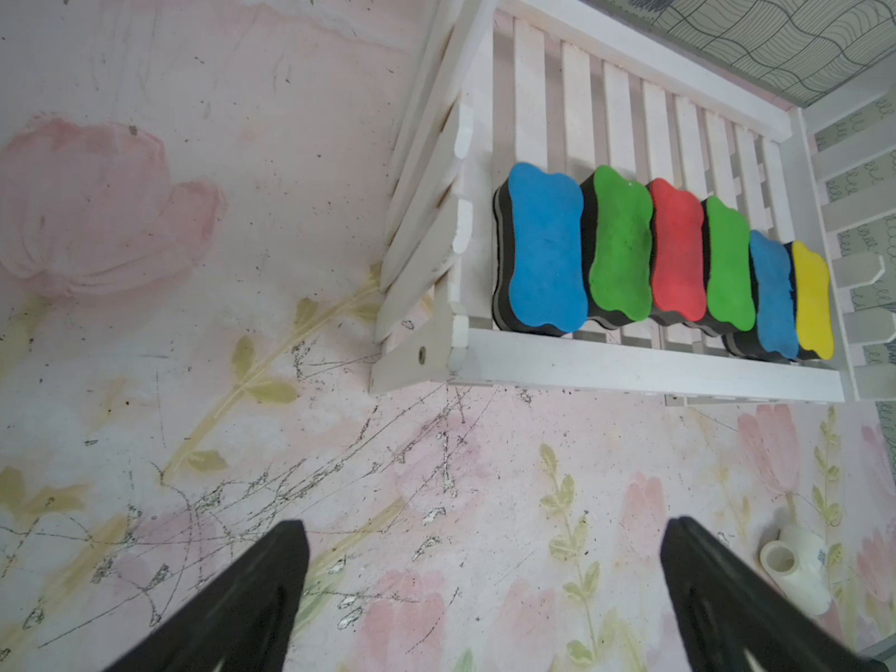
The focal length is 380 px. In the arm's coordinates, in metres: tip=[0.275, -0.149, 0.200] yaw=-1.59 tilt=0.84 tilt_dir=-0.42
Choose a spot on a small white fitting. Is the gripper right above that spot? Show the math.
Small white fitting: pixel (798, 567)
Spot straight below the gripper: (379, 482)
Gap right in the picture ~ 0.387 m
Gap up in the picture ~ -0.083 m
Picture right, in the arm's axes = (cos(yaw), sin(yaw)) = (cos(-1.59), sin(-1.59)) = (-0.019, -1.000)
Picture up, in the arm's axes = (-sin(yaw), cos(yaw)) = (1.000, -0.019)
Move = gap right * picture right + gap up * picture up = 0.387 * (-0.019, -1.000) + (-0.083) * (1.000, -0.019) = (-0.090, -0.385) m
Target = tip + move = (0.275, -0.149) + (-0.090, -0.385) = (0.185, -0.534) m
Distance to move = sqrt((-0.090)**2 + (-0.385)**2) = 0.395 m
Lined up (within 0.02 m)? 0.395 >= 0.02, so no
